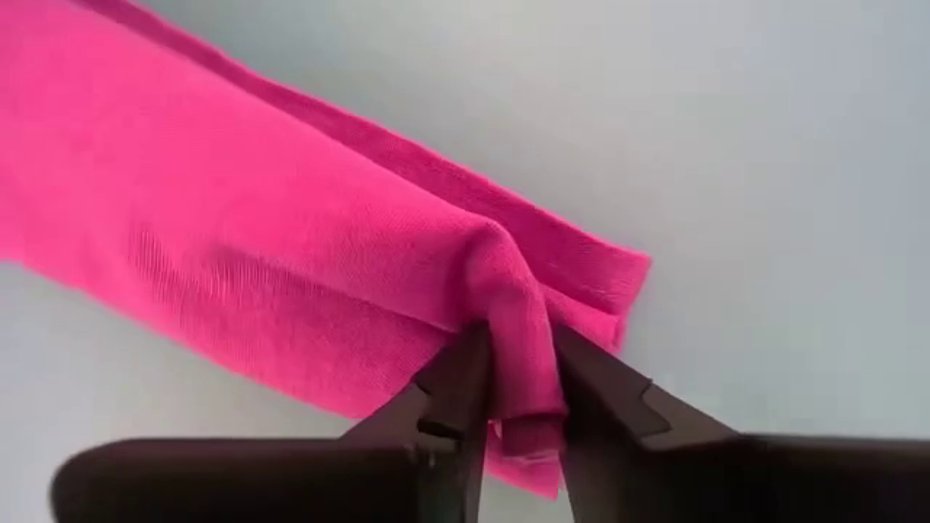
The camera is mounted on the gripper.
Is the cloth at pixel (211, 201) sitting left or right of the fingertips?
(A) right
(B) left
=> B
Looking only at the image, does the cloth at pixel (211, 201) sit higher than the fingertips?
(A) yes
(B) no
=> A
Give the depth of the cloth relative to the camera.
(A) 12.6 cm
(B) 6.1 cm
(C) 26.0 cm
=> A
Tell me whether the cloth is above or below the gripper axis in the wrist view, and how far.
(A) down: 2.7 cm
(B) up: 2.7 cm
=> B
